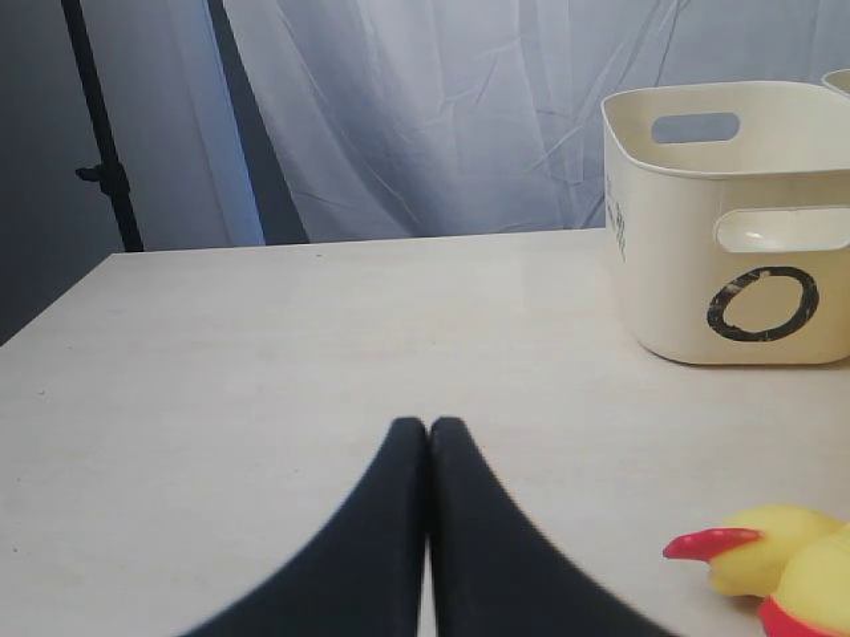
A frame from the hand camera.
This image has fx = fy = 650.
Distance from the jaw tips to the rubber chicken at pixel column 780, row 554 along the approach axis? Looks like 4.3 in.
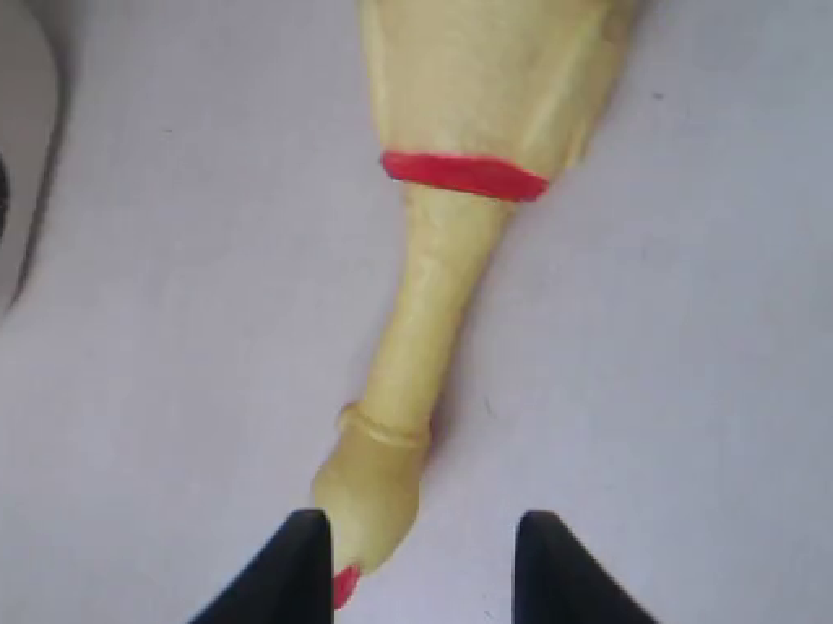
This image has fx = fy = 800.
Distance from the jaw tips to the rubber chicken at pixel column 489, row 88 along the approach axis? Looks like 5.4 in.
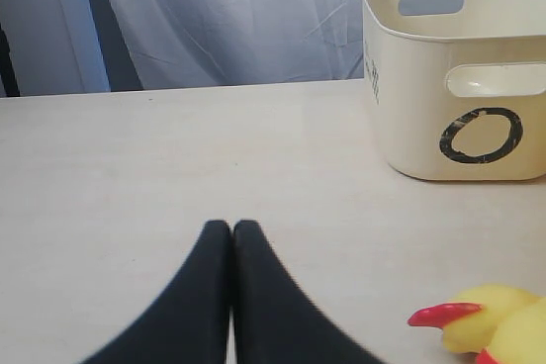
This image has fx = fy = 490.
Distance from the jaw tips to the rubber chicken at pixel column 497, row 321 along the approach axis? Looks like 4.3 in.
